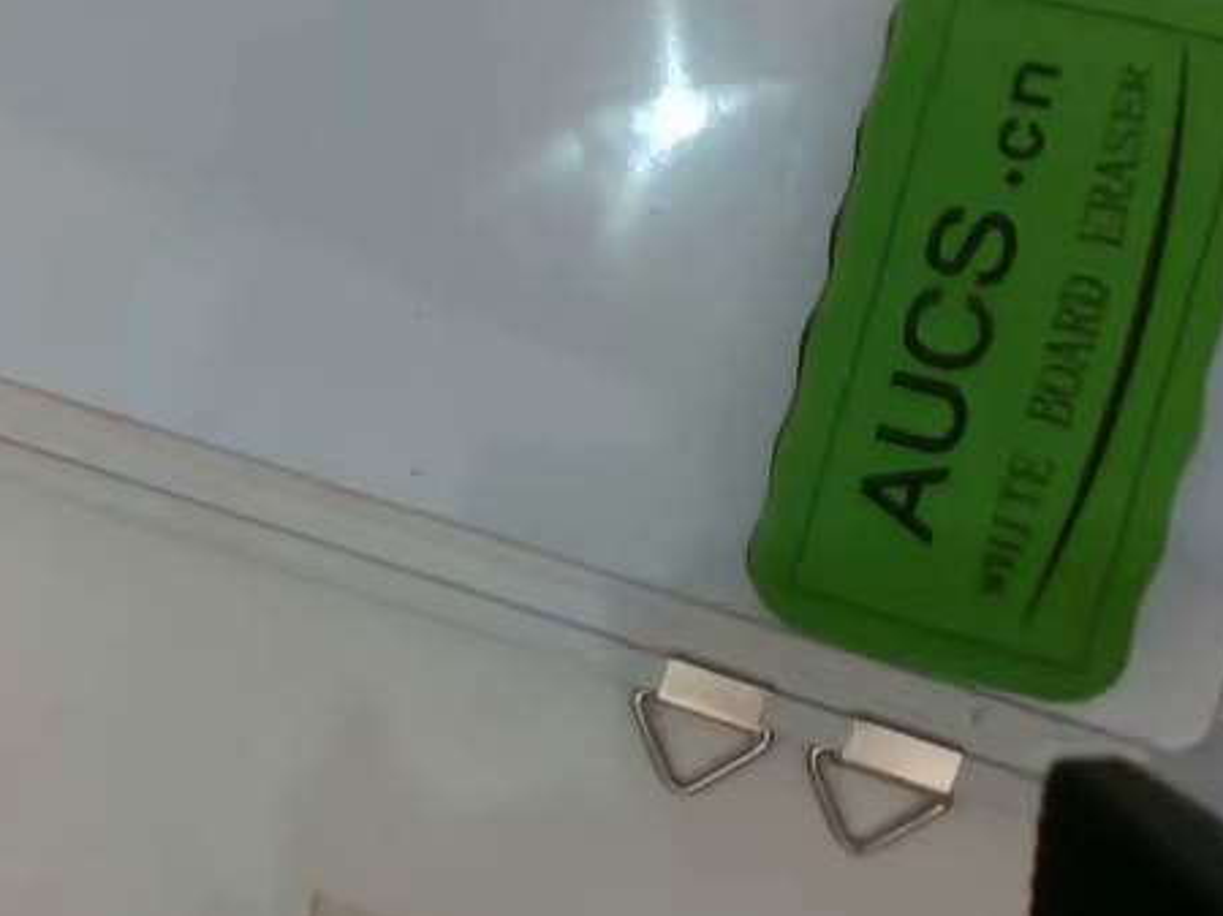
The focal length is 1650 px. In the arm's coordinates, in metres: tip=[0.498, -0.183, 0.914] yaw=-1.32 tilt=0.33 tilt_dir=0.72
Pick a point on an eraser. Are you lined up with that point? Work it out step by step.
Eraser: at (1047, 213)
Where the gripper would land: (549, 502)
Gap right in the picture ≈ 0.078 m
Gap up in the picture ≈ 0.050 m
Picture right, in the arm's axes = (cos(yaw), sin(yaw)) = (cos(-1.32), sin(-1.32)) = (0.248, -0.969)
Picture up, in the arm's axes = (-sin(yaw), cos(yaw)) = (0.969, 0.248)
Move = gap right × picture right + gap up × picture up = 0.078 × (0.248, -0.969) + 0.050 × (0.969, 0.248) = (0.068, -0.063) m
Goal = tip + move = (0.498, -0.183) + (0.068, -0.063) = (0.566, -0.246) m
Distance to move = √(0.068² + (-0.063)²) = 0.093 m
Lined up (within 0.02 m)? 0.093 ≥ 0.02, so no
